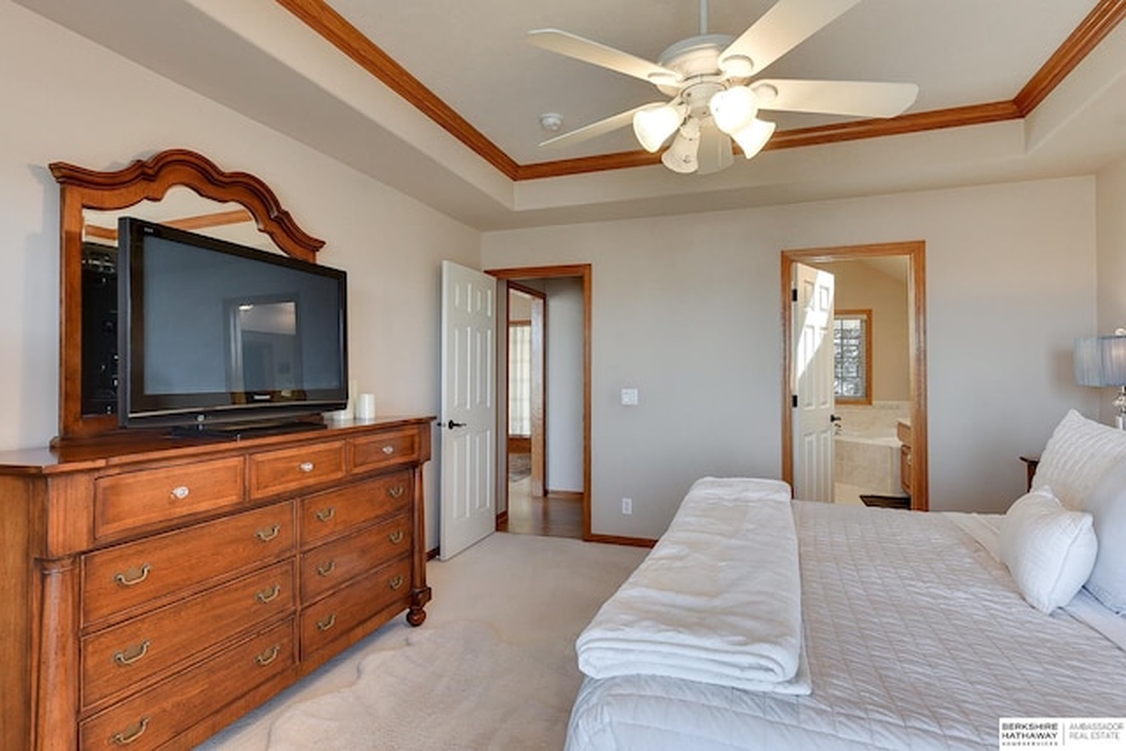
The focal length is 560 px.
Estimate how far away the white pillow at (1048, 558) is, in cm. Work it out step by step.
Opposite edges: (1047, 487), (1047, 614)
Real size ≈ 32.9 cm
Apparent size = 614 − 487 = 127 px
Distance = focal length × real size / apparent size = 560 × 32.9 / 127 = 145.1 cm
